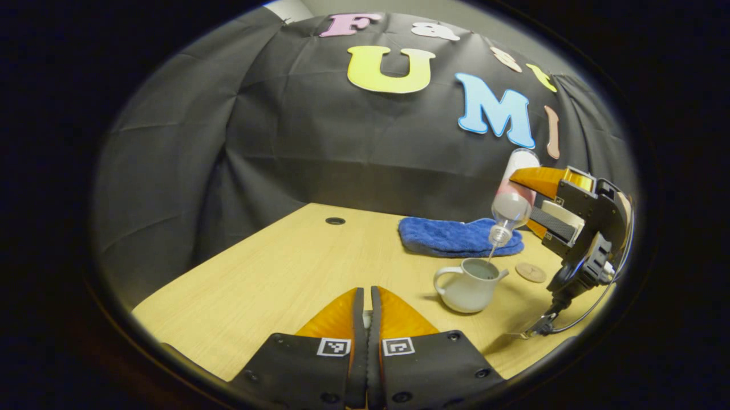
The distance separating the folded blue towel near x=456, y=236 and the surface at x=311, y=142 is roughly 55.6 cm.
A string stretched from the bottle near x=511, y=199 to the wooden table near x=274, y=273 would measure 35.9 cm.
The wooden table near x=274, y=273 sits 23.9 cm from the camera.
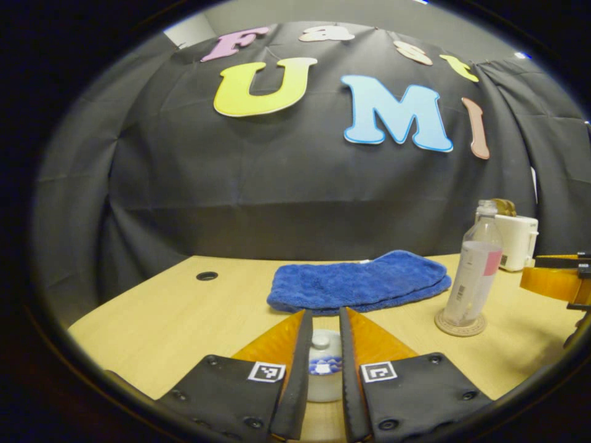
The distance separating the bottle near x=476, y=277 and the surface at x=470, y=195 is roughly 52.5 cm.
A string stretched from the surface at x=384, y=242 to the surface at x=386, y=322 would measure 34.6 cm.
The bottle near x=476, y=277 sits 16.4 cm from the camera.
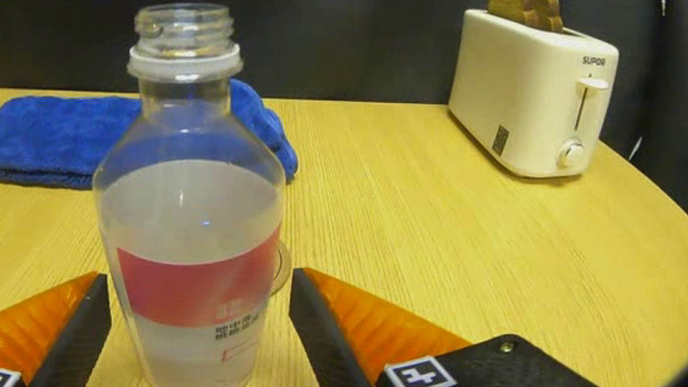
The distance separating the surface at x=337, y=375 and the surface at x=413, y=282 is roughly 17.2 cm.
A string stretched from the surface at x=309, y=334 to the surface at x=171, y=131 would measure 9.0 cm.
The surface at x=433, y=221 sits 33.1 cm from the camera.
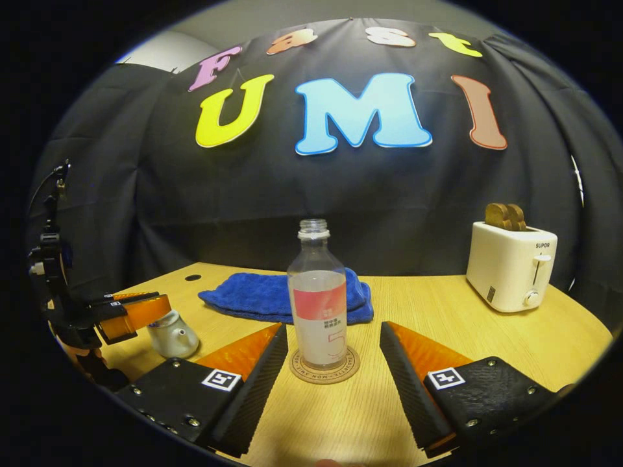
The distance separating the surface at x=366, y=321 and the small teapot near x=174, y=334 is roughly 29.3 cm.
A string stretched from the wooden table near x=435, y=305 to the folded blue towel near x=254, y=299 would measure 34.2 cm.
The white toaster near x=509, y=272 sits 20.0 cm from the camera.
